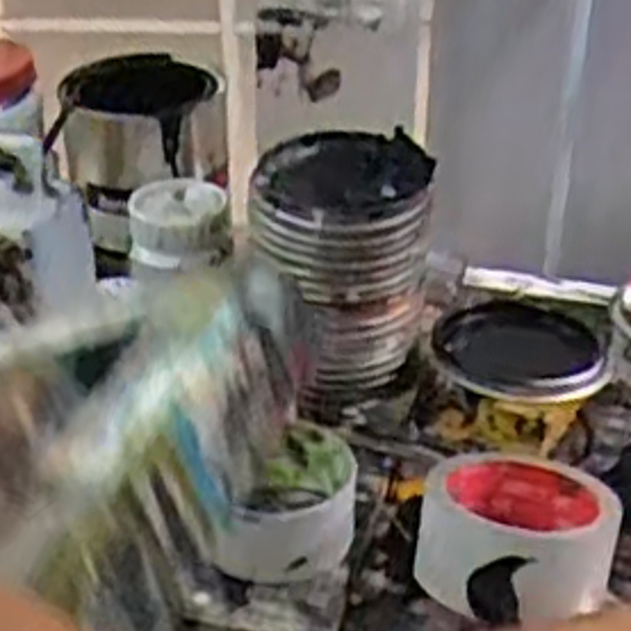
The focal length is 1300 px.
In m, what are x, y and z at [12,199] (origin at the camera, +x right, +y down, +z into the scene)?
(-0.136, -0.052, 0.579)

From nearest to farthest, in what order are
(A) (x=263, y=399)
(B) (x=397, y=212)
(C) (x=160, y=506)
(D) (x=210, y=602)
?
(C) (x=160, y=506) < (A) (x=263, y=399) < (D) (x=210, y=602) < (B) (x=397, y=212)

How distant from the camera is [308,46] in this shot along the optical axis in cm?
81.1

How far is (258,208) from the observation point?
0.740 m

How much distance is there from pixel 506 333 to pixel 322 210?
17.4 cm

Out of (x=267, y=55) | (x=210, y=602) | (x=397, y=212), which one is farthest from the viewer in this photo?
(x=267, y=55)

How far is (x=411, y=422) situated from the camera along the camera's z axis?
2.546 ft

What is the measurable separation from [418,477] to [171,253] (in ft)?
0.649

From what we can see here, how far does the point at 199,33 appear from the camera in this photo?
7.174ft

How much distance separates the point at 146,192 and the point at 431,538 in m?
0.300

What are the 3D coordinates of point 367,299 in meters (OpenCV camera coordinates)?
(0.030, -0.009, 0.756)

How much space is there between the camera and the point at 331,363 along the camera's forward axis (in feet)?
2.512

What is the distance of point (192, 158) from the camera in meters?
0.838

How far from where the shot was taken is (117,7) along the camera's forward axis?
7.795 feet

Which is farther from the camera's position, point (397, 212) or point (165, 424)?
point (397, 212)

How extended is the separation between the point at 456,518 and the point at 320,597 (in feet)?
0.263

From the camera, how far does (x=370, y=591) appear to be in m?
0.670

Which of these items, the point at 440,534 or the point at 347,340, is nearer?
the point at 440,534

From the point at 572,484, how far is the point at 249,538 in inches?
6.50

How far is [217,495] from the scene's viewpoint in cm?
33.7

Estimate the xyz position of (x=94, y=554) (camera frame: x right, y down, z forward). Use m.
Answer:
(-0.050, 0.054, 0.287)

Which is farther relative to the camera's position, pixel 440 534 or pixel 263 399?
pixel 440 534

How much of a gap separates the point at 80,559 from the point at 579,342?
0.605m
